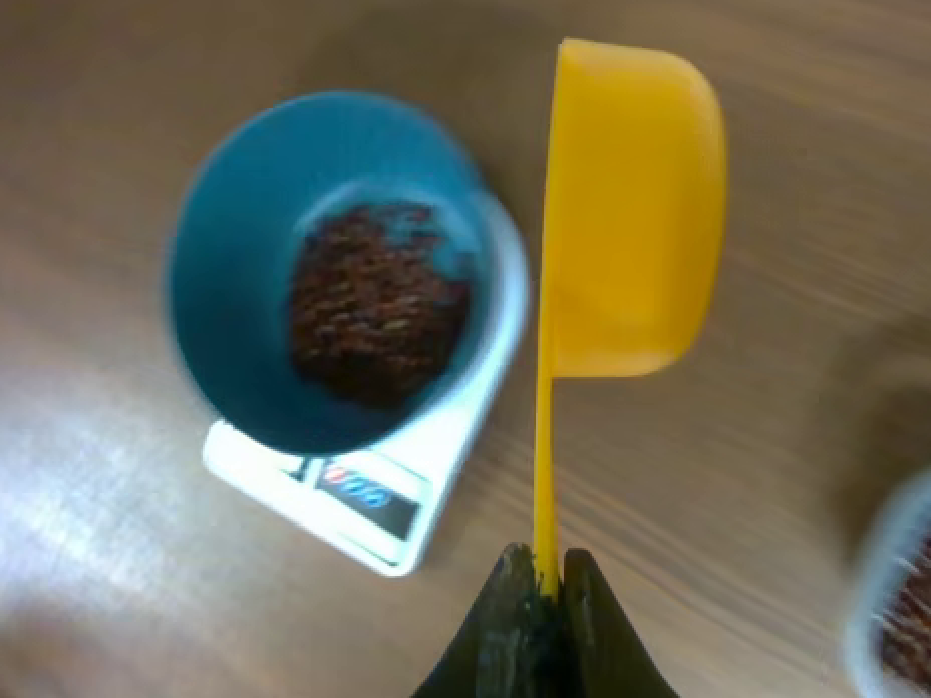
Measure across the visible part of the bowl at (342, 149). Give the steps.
Real size: about 16.2 cm
Edge pixels: (227, 140), (434, 399)
Size in the image = sqrt((434 - 227)^2 + (399 - 140)^2) = 332 px
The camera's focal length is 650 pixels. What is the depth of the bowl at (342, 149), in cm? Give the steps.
Depth = focal length * real size / size in the image = 650 * 16.2 / 332 = 31.7 cm
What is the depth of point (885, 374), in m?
0.333
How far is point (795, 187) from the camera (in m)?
0.353
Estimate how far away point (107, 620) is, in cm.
42.8
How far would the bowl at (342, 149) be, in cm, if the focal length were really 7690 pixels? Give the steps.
Depth = focal length * real size / size in the image = 7690 * 16.2 / 332 = 375.2 cm
